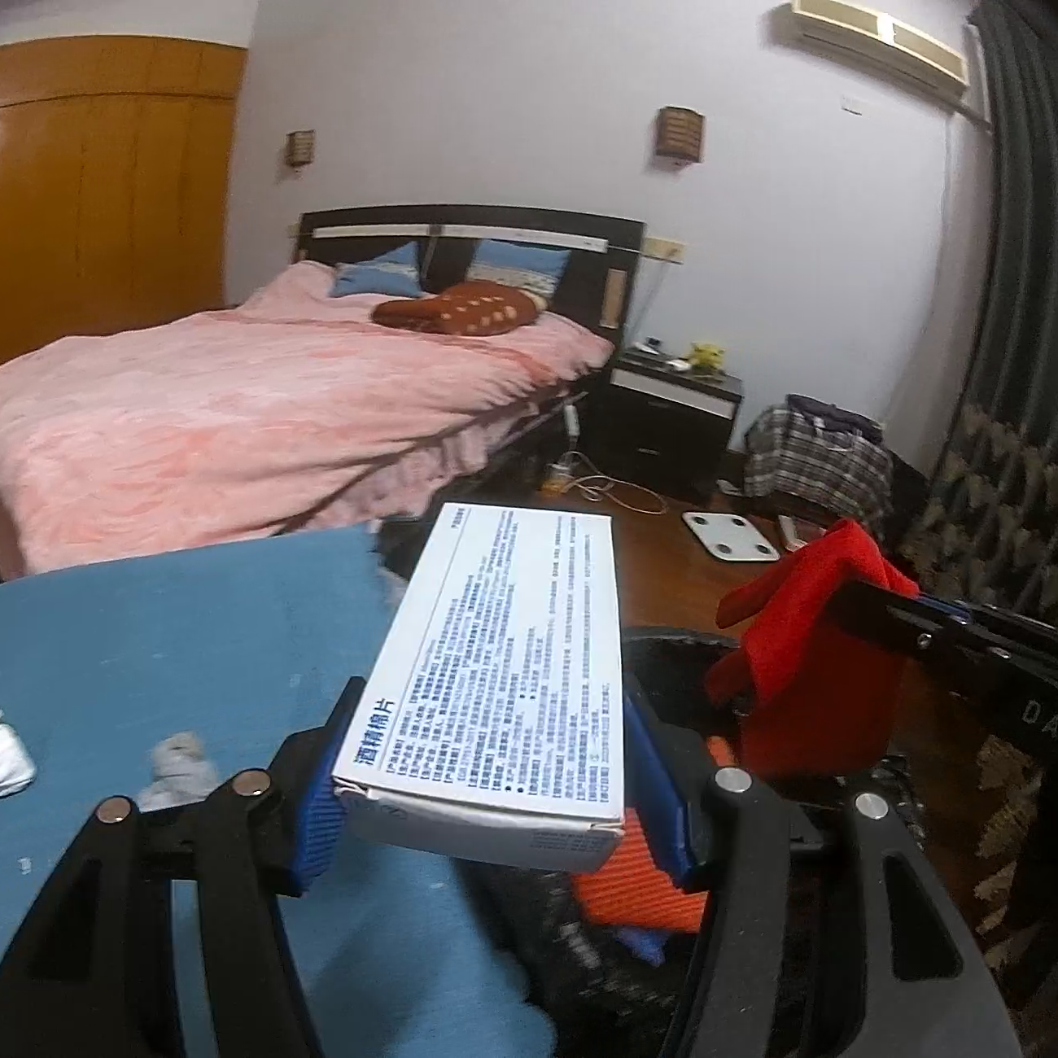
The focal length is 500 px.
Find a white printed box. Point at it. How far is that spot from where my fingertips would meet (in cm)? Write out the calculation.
Where the fingertips would meet: at (489, 685), depth: about 13.1 cm
White printed box: at (483, 740), depth: about 9.1 cm
Forward = object depth - fingertip depth = 9.1 - 13.1 = -4.0 cm
Right of the fingertips: about -0.1 cm
Down from the fingertips: about 0.0 cm
Distance = sqrt(forward^2 + right^2 + down^2) = sqrt((-4.0)^2 + (-0.1)^2 + 0.0^2) = 4.0 cm
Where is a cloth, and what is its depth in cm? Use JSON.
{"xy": [185, 776], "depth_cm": 22.3}
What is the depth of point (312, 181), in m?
2.158
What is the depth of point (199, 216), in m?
2.312
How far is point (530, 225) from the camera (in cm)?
182.9
